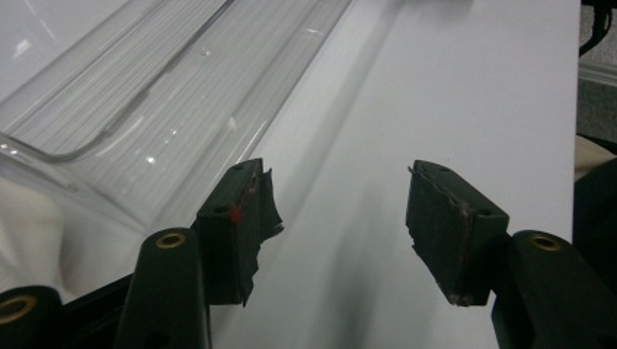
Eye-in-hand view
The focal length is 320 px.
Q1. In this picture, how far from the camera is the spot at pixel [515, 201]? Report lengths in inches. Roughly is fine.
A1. Somewhere near 6 inches.

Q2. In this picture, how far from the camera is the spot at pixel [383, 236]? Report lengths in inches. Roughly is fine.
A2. Somewhere near 6 inches.

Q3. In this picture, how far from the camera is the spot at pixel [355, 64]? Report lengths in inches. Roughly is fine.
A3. Somewhere near 8 inches.

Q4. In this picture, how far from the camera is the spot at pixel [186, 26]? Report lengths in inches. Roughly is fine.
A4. Somewhere near 10 inches.

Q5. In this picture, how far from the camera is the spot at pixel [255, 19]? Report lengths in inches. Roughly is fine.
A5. Somewhere near 10 inches.

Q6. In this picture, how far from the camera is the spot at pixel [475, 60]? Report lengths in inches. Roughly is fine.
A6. Somewhere near 8 inches.

